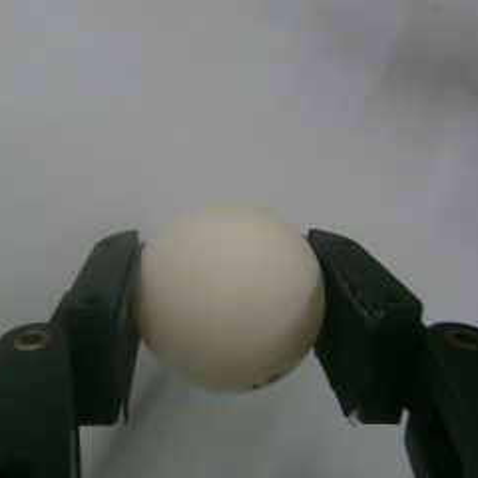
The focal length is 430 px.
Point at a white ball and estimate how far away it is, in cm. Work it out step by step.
Location: (230, 293)
Edges: (134, 298), (323, 298)
Span in the image = 323 - 134 = 189 px
Actual span ≈ 3.3 cm
Depth = focal length * actual span / span in the image = 430 * 3.3 / 189 = 7.5 cm
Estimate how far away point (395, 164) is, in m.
0.214
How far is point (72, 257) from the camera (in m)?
0.151
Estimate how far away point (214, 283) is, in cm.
7.0
